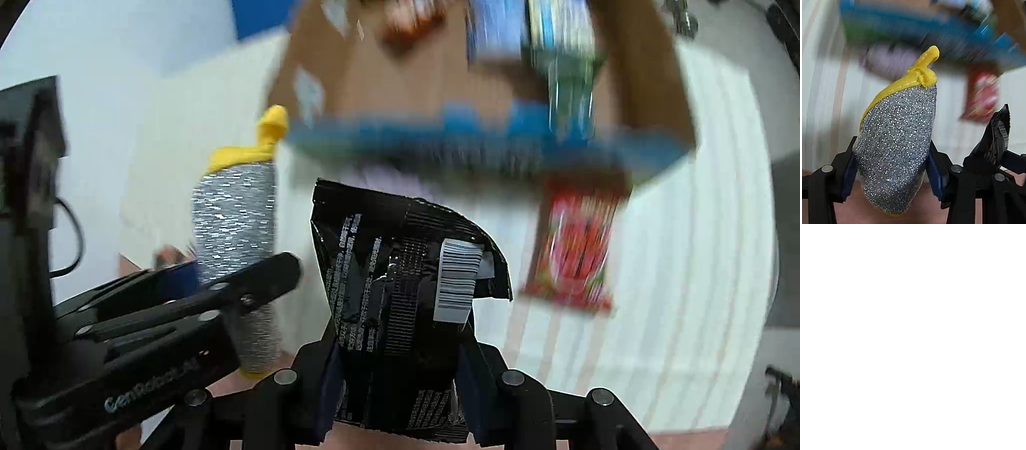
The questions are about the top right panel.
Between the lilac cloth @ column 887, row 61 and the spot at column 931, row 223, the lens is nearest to the lilac cloth @ column 887, row 61.
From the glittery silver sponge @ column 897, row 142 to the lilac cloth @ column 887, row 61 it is 0.165m.
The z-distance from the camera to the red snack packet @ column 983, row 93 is 0.281m.
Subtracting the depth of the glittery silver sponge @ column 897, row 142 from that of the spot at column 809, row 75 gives 0.129m.
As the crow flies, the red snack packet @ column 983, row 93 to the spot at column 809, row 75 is 0.337m.
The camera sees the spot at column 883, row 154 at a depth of 0.092m.
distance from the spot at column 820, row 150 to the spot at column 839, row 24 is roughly 0.248m
